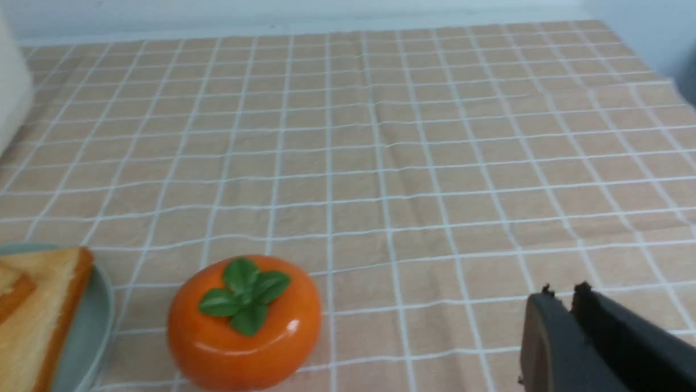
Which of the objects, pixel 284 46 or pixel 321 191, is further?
pixel 284 46

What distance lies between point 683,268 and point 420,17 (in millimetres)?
495

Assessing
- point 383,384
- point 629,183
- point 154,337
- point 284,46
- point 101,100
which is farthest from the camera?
point 284,46

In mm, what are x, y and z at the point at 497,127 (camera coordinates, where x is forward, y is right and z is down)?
(511, 148, -68)

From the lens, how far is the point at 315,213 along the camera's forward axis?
0.426 metres

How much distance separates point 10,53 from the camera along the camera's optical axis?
502 millimetres

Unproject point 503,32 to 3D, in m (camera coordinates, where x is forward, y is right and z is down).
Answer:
(0.685, 0.207, -0.217)

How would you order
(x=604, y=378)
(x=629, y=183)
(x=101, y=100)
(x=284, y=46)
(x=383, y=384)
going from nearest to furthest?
(x=604, y=378), (x=383, y=384), (x=629, y=183), (x=101, y=100), (x=284, y=46)

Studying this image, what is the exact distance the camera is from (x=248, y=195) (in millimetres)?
446

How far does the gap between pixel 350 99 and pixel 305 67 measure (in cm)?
9.4

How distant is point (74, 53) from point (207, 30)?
17.0cm

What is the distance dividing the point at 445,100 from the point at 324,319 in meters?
0.305

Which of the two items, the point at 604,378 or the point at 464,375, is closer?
the point at 604,378

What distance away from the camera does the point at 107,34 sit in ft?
2.386

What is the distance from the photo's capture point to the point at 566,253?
1.248 feet

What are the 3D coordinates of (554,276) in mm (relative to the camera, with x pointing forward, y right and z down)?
(364, 147, 57)

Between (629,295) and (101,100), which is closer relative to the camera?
(629,295)

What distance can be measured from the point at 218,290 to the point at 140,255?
0.134 metres

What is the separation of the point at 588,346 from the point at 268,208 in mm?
360

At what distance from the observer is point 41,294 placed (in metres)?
0.332

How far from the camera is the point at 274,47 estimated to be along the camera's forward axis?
0.673 m

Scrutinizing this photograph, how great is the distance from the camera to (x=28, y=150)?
1.676 ft

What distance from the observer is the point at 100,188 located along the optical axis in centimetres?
46.1
